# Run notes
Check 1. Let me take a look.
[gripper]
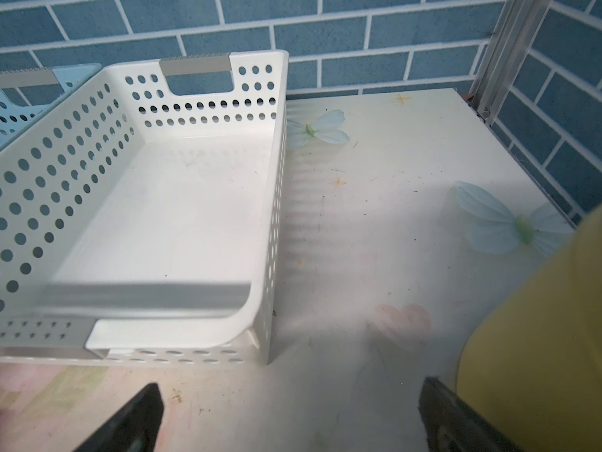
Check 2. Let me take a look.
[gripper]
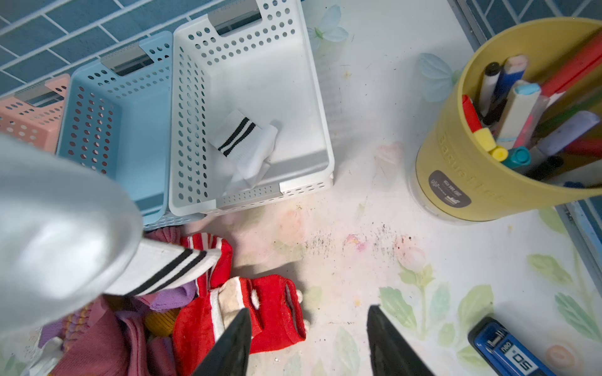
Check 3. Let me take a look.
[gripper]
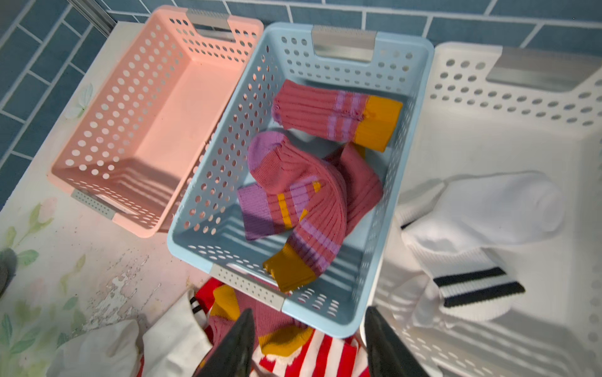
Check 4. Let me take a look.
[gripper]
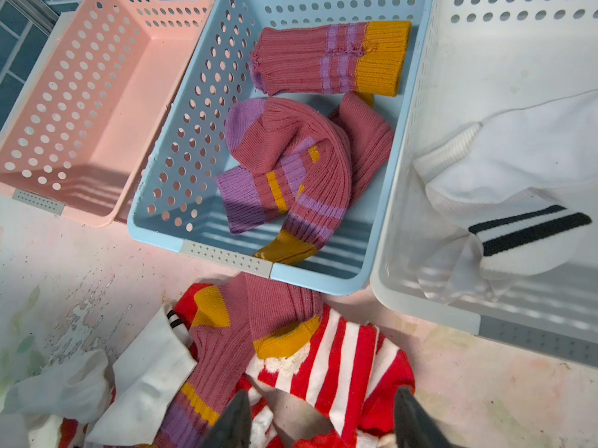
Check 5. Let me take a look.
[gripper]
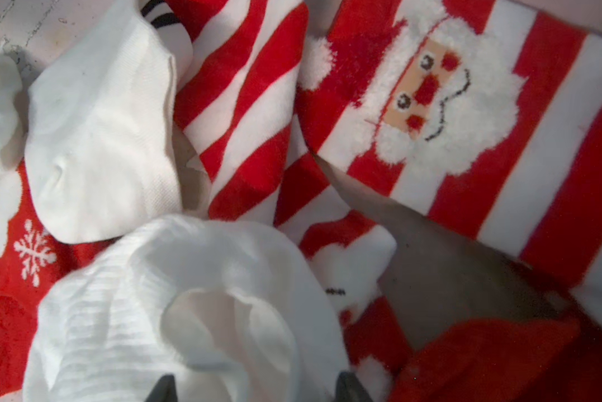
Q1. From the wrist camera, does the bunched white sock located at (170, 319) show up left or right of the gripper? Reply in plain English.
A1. Compared with the jaws, the bunched white sock located at (170, 319) is off to the left.

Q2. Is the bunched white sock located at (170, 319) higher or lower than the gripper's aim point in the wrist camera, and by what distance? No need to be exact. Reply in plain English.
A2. In the wrist view, the vertical jog that puts the tool tip in line with the bunched white sock located at (170, 319) is 12 millimetres up.

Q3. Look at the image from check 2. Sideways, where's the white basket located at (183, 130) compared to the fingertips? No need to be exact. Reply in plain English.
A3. Taken left-right from the claw, the white basket located at (183, 130) is located 182 millimetres left.

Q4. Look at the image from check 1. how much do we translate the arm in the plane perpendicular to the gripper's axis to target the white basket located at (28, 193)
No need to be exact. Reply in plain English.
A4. To face the white basket located at (28, 193) head-on, the hand should translate 208 millimetres left and 26 millimetres up.

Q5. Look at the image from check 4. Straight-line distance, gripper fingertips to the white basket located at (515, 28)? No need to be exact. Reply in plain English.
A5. The gap from the gripper tips to the white basket located at (515, 28) is around 367 millimetres.

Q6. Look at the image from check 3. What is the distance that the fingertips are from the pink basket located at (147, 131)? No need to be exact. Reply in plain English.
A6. The distance separating the pink basket located at (147, 131) from the fingertips is 425 millimetres.

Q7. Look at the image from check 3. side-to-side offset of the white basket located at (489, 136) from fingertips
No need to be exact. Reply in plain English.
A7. Taken left-right from the claw, the white basket located at (489, 136) is located 239 millimetres right.

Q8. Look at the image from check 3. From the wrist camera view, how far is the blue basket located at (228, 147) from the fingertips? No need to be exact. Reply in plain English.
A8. From the fingertips, the distance to the blue basket located at (228, 147) comes to 226 millimetres.

